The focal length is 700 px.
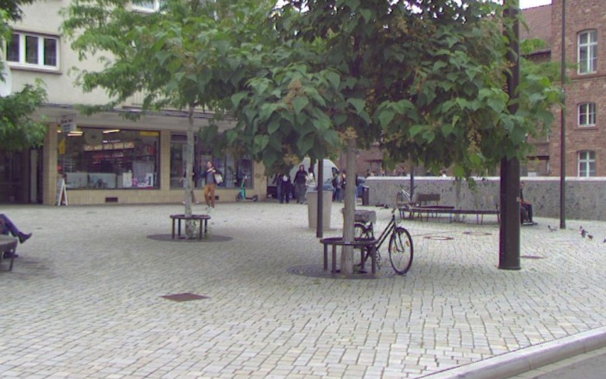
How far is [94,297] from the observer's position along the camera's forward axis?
28.3ft

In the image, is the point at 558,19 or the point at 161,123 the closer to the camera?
the point at 161,123

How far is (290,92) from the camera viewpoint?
334 inches

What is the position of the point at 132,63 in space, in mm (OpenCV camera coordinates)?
(-3368, -2394, 13610)

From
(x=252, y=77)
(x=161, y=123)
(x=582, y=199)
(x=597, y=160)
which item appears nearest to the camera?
(x=252, y=77)

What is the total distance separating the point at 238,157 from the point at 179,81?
1.67 meters

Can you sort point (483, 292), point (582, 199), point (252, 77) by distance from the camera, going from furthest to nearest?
1. point (582, 199)
2. point (252, 77)
3. point (483, 292)

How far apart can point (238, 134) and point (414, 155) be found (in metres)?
3.63

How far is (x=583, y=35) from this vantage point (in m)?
42.9

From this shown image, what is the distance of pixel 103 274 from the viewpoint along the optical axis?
10236 mm

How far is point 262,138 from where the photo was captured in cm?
881

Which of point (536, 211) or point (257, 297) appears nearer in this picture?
point (257, 297)

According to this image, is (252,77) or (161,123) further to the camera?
(161,123)

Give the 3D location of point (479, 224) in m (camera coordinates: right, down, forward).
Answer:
(5.33, 1.03, 22.19)

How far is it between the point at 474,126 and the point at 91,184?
2123 cm

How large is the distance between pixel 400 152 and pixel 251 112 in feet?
13.0

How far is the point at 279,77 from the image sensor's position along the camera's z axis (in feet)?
31.2

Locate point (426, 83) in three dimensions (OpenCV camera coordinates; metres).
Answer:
(1.63, -1.36, 9.58)

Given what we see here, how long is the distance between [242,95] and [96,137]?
20.1 meters

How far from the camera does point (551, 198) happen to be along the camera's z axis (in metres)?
27.9

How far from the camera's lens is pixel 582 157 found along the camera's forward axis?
139 feet

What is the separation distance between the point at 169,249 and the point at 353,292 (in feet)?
17.5

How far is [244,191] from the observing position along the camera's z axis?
31983 mm
